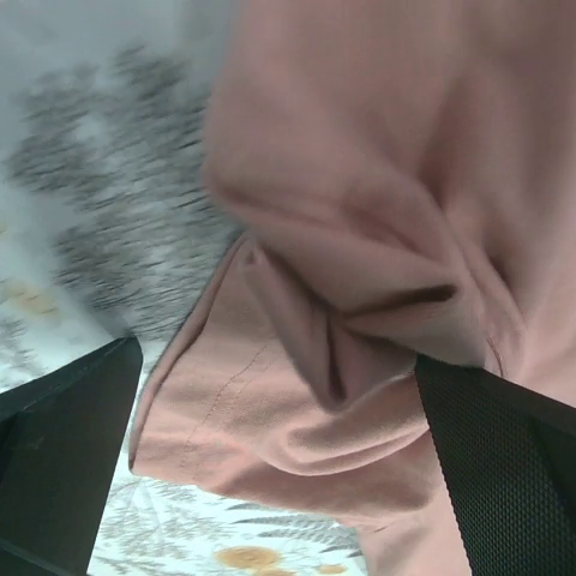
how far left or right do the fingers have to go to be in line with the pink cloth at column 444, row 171 It's 0.039 m to the right.
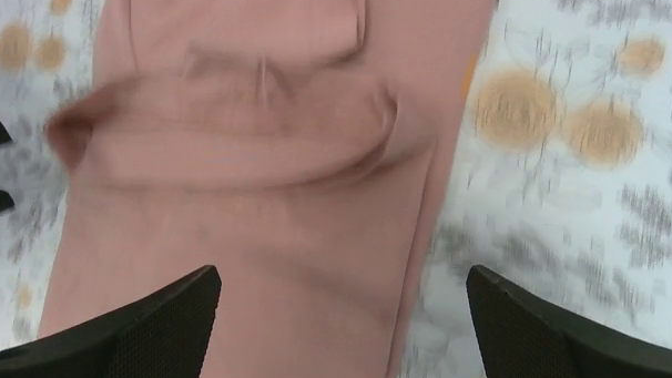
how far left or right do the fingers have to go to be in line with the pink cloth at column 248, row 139 It's 0.056 m to the left.
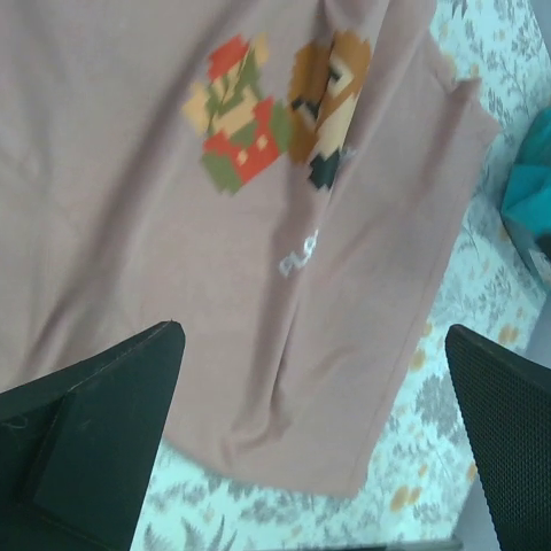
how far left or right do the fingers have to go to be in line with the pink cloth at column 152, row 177 It's 0.104 m to the left.
